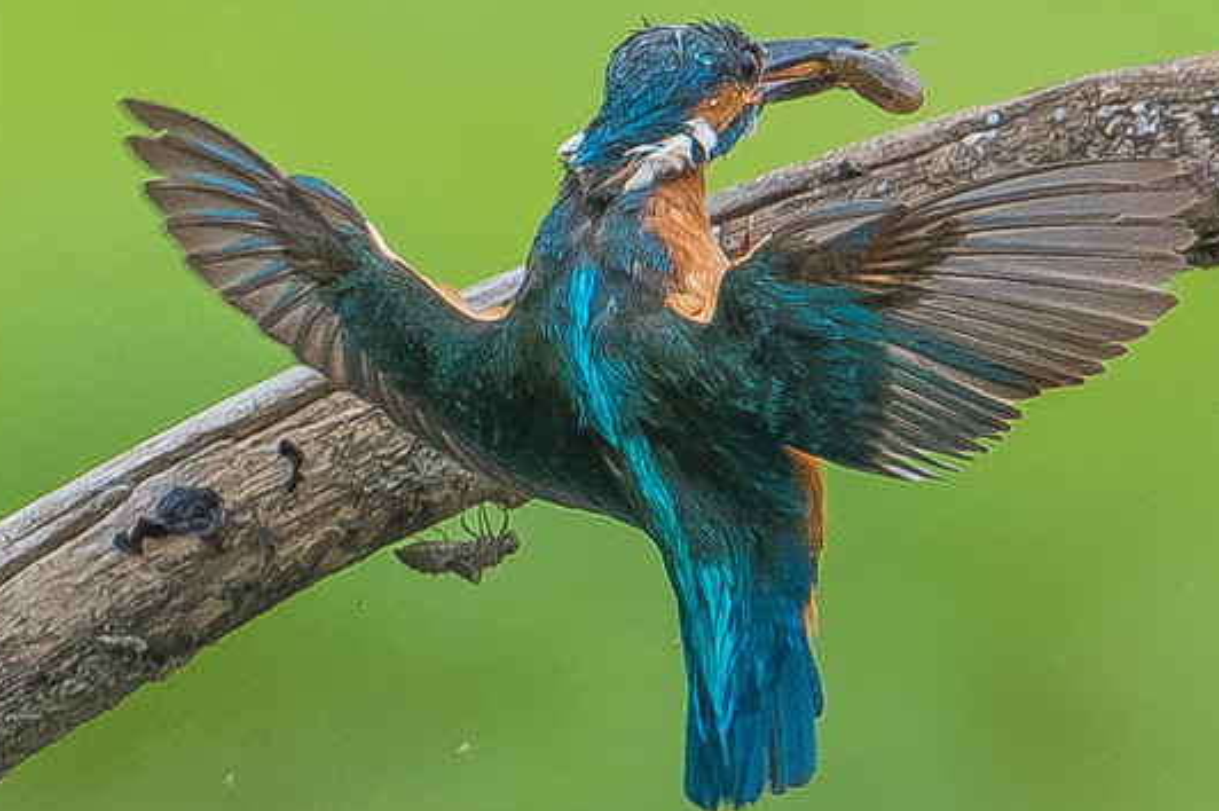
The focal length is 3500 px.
the kingfisher measured width: 0.153 metres.
distance from camera to the kingfisher: 0.560 metres.
